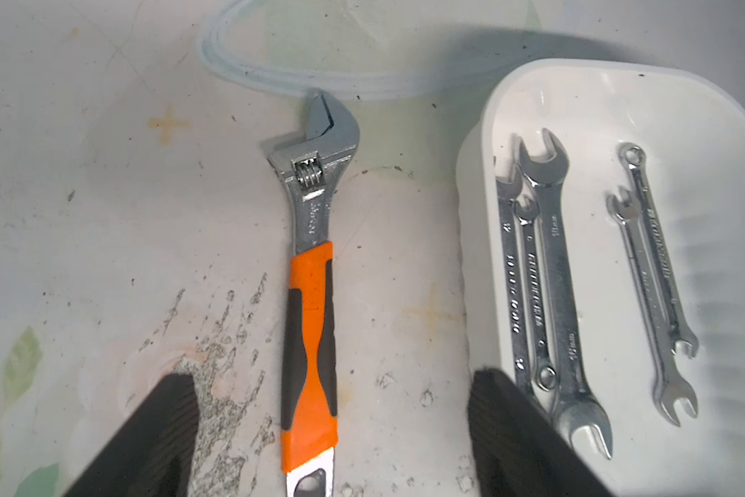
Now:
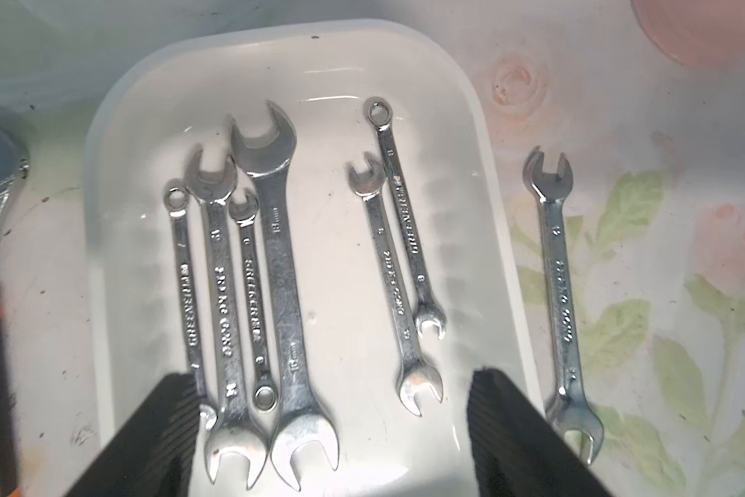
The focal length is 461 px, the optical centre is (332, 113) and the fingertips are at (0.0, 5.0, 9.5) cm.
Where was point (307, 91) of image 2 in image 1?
[581, 125]
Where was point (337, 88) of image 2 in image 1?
[602, 128]
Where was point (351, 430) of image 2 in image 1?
[616, 427]
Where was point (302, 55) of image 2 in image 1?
[613, 90]
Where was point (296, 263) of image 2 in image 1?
[570, 266]
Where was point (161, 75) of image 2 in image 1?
[527, 79]
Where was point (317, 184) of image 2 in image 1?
[582, 204]
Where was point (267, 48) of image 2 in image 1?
[606, 76]
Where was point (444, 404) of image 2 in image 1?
[698, 420]
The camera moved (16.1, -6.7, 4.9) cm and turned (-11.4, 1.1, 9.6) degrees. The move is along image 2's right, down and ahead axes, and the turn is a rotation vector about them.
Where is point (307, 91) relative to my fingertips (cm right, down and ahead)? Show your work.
Match in image 1: (581, 125)
Lens distortion: small
Without the rotation = (581, 125) rotated by (11.4, -1.1, -9.6) degrees = (566, -9)
Parallax in x = 566 − 307 = 259 px
Pixels from centre = 566 − 332 = 234 px
Depth = (focal length × move right − pixels from centre × move ahead) ÷ parallax = (461 × 16.1 − 234 × 4.9) ÷ 259 = (7422.1 − 1146.6) ÷ 259 = 6275.5 ÷ 259 = 24.2 cm
Right of the camera = (x − centre x) × depth ÷ focal length = (307 − 332) × 24.2 ÷ 461 = -1.3 cm
Down from the camera = (y − centre y) × depth ÷ focal length = (91 − 113) × 24.2 ÷ 461 = -1.2 cm
From the fingertips = (right, down, depth) − fingertips = (-1.3, -1.2, 24.2) − (0.0, 5.0, 9.5) = (-1.3, -6.2, 14.7) cm
Is that point where the fingertips would close? no
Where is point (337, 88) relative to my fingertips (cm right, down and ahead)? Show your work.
Match in image 1: (602, 128)
Lens distortion: small
Without the rotation = (602, 128) rotated by (11.4, -1.1, -9.6) degrees = (587, -9)
Parallax in x = 587 − 337 = 250 px
Pixels from centre = 587 − 332 = 255 px
Depth = (focal length × move right − pixels from centre × move ahead) ÷ parallax = (461 × 16.1 − 255 × 4.9) ÷ 250 = (7422.1 − 1249.5) ÷ 250 = 6172.6 ÷ 250 = 24.7 cm
Right of the camera = (x − centre x) × depth ÷ focal length = (337 − 332) × 24.7 ÷ 461 = 0.3 cm
Down from the camera = (y − centre y) × depth ÷ focal length = (88 − 113) × 24.7 ÷ 461 = -1.3 cm
From the fingertips = (right, down, depth) − fingertips = (0.3, -1.3, 24.7) − (0.0, 5.0, 9.5) = (0.3, -6.3, 15.2) cm
Is that point where the fingertips would close? no
